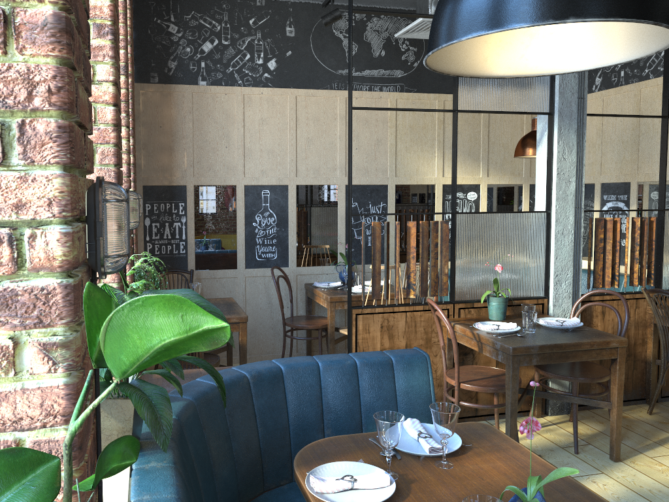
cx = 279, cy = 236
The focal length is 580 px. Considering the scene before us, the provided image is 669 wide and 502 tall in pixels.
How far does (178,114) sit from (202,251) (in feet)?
4.03

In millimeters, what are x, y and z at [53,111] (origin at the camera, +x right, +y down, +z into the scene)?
(-277, -152, 702)

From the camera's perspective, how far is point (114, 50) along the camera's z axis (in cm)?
186

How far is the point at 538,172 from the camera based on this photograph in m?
4.06

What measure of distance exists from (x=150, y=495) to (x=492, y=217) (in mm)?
3131

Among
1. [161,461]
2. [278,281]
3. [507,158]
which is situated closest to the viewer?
[161,461]

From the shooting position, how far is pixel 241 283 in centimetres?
528

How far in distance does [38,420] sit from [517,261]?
148 inches

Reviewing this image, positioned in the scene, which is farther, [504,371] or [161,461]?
[504,371]

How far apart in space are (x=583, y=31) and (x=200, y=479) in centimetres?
176

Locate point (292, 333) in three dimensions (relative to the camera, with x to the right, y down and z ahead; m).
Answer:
(0.12, 0.88, 5.24)

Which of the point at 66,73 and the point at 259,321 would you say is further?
the point at 259,321

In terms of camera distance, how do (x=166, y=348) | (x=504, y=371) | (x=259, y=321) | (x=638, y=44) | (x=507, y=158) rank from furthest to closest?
(x=507, y=158)
(x=259, y=321)
(x=504, y=371)
(x=638, y=44)
(x=166, y=348)

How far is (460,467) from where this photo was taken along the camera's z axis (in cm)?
186

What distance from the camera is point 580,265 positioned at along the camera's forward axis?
398 centimetres

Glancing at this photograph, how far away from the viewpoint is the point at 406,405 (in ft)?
8.32

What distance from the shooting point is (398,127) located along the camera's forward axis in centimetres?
553

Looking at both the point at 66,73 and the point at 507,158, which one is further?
the point at 507,158

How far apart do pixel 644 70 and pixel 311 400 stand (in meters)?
4.57

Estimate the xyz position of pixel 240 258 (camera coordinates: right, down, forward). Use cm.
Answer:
(-36, 20, 526)

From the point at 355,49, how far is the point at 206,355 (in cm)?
319

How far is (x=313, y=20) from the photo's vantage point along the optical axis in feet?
17.4

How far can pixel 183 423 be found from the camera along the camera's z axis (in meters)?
1.92
